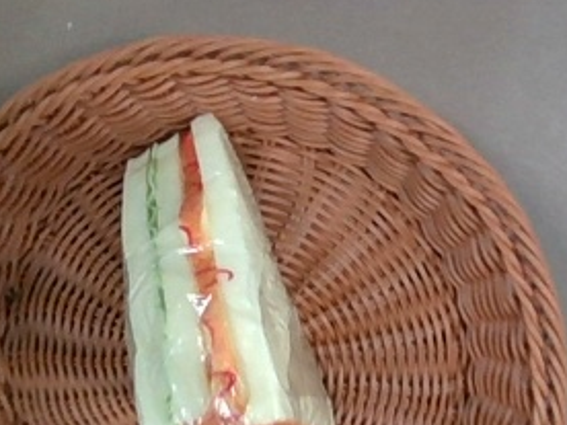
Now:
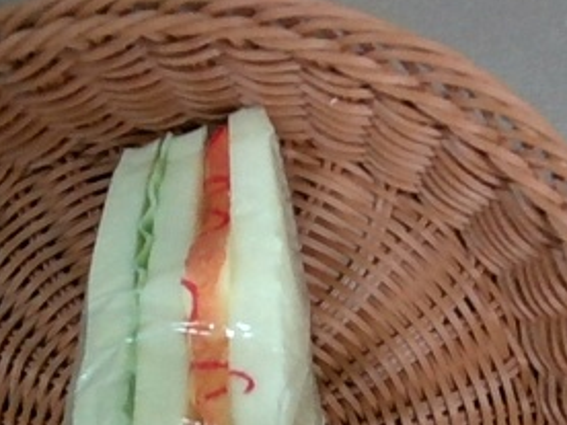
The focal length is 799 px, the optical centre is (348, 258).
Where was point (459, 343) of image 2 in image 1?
[379, 244]
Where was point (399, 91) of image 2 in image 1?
[291, 82]
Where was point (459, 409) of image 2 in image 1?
[389, 289]
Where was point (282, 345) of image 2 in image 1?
[245, 248]
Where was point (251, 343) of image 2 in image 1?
[227, 251]
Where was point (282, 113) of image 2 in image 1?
[225, 114]
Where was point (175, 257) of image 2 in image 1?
[173, 214]
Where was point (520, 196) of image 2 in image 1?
[384, 131]
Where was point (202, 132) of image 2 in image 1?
[176, 137]
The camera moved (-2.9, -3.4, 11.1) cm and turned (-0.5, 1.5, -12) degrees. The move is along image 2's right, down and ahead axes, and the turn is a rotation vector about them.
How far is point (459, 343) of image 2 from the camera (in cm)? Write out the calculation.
In image 1: (379, 244)
Lens distortion: small
With the camera's turn undone = (379, 244) rotated by (0.5, -1.5, 12) degrees = (361, 242)
Parallax in y = 242 - 343 = -101 px
Pixels from centre = 242 - 258 = -16 px
Depth = (focal length * move down - pixels from centre * move ahead) / parallax = (799 * (-3.4) - (-16) * 11.1) / (-101) = (-2716.6 - (-177.6)) / (-101) = -2539 / (-101) = 25.1 cm
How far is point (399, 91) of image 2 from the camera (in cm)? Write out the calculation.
In image 1: (291, 82)
Lens distortion: small
With the camera's turn undone = (291, 82) rotated by (0.5, -1.5, 12) degrees = (309, 64)
Parallax in x = 309 - 399 = -90 px
Pixels from centre = 309 - 348 = -39 px
Depth = (focal length * move right - pixels from centre * move ahead) / parallax = (799 * (-2.9) - (-39) * 11.1) / (-90) = (-2317.1 - (-432.9)) / (-90) = -1884.2 / (-90) = 20.9 cm
